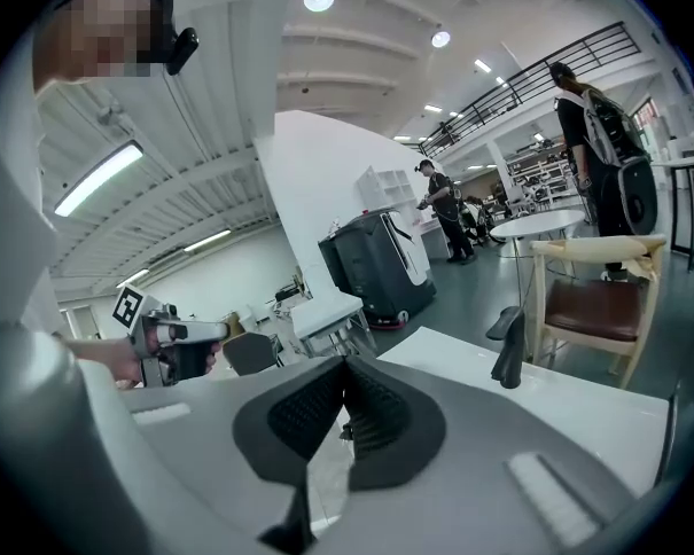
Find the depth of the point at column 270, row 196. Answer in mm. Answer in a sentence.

Seen from the camera, the point at column 270, row 196 lies at a depth of 3298 millimetres.

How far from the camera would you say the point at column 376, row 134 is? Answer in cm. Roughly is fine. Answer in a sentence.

Along the camera's viewing axis, the point at column 376, row 134 is 303 centimetres out.

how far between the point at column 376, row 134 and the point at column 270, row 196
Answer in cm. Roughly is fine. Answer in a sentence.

The distance from the point at column 376, row 134 to the point at column 270, row 196 is 263 centimetres.

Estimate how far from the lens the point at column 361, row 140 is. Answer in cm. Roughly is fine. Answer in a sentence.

The point at column 361, row 140 appears at a camera distance of 290 centimetres.

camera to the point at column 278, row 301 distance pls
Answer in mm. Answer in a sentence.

Measured from the camera, the point at column 278, row 301 is 2852 millimetres away.

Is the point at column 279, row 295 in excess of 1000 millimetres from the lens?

yes

